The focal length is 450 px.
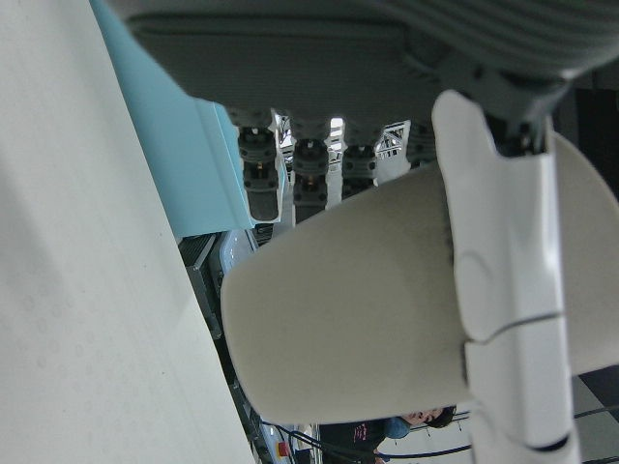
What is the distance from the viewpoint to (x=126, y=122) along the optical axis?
45.5 centimetres

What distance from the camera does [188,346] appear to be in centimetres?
47.7

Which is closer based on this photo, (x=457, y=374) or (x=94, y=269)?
(x=457, y=374)

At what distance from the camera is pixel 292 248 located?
119mm

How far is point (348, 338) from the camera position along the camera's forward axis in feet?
0.35

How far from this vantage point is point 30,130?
1.000 feet

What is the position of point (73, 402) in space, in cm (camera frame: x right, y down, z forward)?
(-15.1, 11.0, 28.4)

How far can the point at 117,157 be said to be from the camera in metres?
0.42

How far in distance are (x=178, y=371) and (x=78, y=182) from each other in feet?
0.67

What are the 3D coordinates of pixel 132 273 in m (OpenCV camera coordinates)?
(-0.159, 0.038, 0.397)

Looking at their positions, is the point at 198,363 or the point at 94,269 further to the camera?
the point at 198,363

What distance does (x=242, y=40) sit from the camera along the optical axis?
0.08 metres

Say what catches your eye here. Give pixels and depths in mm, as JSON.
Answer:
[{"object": "cup", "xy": [338, 309], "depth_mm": 108}]

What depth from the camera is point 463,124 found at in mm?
77

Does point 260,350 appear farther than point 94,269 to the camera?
No

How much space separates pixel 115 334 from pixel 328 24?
1.103 ft

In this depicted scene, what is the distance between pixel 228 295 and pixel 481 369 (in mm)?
67

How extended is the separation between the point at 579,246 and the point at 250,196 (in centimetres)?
13.2
